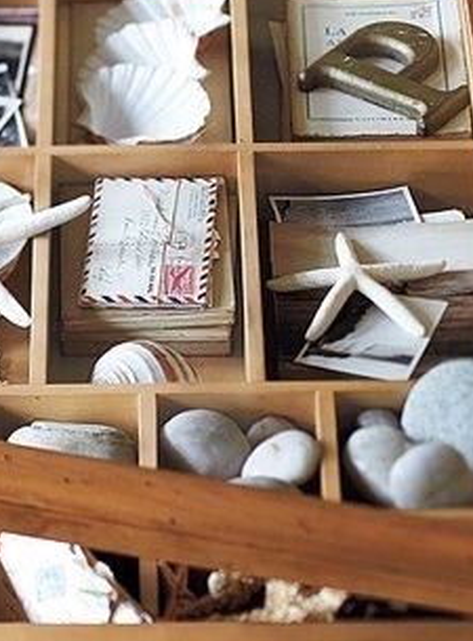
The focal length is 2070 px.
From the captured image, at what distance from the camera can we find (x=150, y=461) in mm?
998

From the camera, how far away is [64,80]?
4.13ft

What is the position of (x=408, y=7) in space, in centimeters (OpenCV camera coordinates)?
(10, -19, 124)

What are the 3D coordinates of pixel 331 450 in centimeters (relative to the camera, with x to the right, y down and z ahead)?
(5, 6, 100)

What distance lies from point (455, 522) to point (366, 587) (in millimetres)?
50

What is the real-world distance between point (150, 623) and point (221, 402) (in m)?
0.12

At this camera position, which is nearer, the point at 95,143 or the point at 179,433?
the point at 179,433

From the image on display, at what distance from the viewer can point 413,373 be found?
40.6 inches

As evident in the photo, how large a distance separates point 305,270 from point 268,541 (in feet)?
0.67

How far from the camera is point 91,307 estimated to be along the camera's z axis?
3.62 ft

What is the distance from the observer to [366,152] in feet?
3.78

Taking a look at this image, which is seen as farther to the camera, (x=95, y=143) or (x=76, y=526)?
(x=95, y=143)

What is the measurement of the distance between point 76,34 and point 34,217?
0.20 metres

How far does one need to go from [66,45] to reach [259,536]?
0.46 m

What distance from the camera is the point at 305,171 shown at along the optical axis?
1.16 meters

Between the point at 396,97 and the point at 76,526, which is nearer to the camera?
the point at 76,526

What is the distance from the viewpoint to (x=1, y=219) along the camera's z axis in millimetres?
1158

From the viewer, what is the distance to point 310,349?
1.06 meters

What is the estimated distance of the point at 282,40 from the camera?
125 cm

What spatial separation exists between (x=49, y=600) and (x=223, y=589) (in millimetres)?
87

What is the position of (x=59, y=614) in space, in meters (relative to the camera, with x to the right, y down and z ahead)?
(-0.09, 0.14, 1.01)
